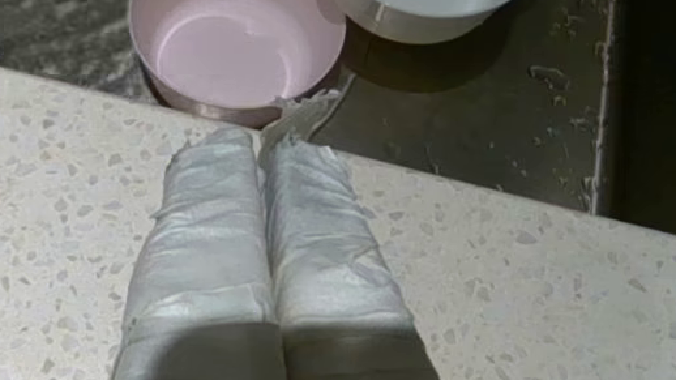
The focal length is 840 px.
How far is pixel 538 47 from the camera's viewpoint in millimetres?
567

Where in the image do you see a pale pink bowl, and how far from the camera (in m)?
[238, 20], 0.538 m

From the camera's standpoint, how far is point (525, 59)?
56.2 centimetres

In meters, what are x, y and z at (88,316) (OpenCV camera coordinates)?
(-0.067, 0.034, 0.216)

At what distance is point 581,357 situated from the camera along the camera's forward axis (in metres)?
0.236

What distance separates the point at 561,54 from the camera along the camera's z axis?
568mm

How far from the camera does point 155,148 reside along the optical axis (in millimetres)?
240

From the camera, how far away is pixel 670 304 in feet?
0.812

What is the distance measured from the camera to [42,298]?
0.710 ft

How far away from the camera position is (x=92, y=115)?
24.1cm

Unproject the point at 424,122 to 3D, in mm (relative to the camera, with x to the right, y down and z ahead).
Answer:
(49, -41, 529)
